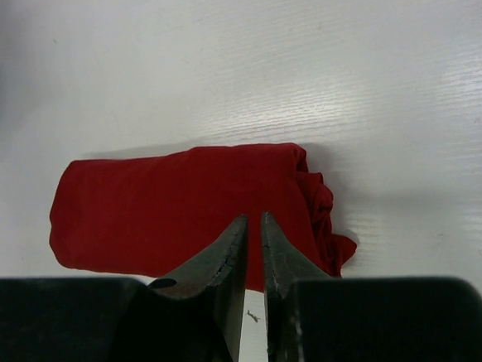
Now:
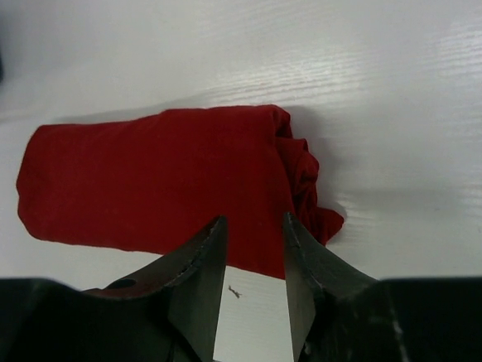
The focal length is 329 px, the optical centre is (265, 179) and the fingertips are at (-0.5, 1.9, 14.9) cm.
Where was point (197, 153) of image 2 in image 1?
[224, 186]
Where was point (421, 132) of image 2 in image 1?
[424, 166]
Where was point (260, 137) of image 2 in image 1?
[282, 172]
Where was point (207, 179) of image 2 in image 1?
[234, 209]
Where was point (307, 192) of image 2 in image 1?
[324, 220]
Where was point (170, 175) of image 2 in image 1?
[199, 206]
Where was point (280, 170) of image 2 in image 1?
[300, 200]
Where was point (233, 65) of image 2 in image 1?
[253, 107]
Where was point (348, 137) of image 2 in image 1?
[358, 171]
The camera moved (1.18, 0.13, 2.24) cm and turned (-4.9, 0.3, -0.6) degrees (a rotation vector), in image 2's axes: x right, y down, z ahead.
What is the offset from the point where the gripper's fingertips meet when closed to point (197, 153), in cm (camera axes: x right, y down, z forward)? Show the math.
Match in image 1: (224, 186)
Lens distortion: small
With the camera's turn undone = (224, 186) rotated by (4.9, -0.3, 0.6) degrees = (222, 157)
Shift in x = 222 - 197 = 25 px
Pixels from centre = 222 - 265 = -43 px
Depth = (focal length * move right - pixels from centre * move ahead) / shift = (329 * 1.18 - (-43) * 2.24) / 25 = (388.22 - (-96.32)) / 25 = 484.54 / 25 = 19.4 cm
Right of the camera = (x - centre x) * depth / focal length = (197 - 265) * 19.4 / 329 = -4.0 cm
Down from the camera = (y - centre y) * depth / focal length = (153 - 179) * 19.4 / 329 = -1.5 cm
From the fingertips = (right, down, depth) - fingertips = (-4.0, -1.5, 19.4) - (-0.5, 1.9, 14.9) = (-3.5, -3.4, 4.5) cm
Between the fingers? no
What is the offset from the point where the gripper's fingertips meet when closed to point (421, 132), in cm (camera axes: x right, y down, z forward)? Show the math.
Match in image 1: (424, 166)
Lens distortion: small
With the camera's turn undone = (424, 166) rotated by (4.9, -0.3, 0.6) degrees = (423, 139)
Shift in y = 139 - 132 = 7 px, too small to triangulate
Depth by eye ≈ 18.2 cm
Right of the camera = (x - centre x) * depth / focal length = (421 - 265) * 18.2 / 329 = 8.6 cm
Down from the camera = (y - centre y) * depth / focal length = (132 - 179) * 18.2 / 329 = -2.6 cm
From the fingertips = (right, down, depth) - fingertips = (8.6, -2.6, 18.2) - (-0.5, 1.9, 14.9) = (9.1, -4.5, 3.3) cm
Between the fingers? no
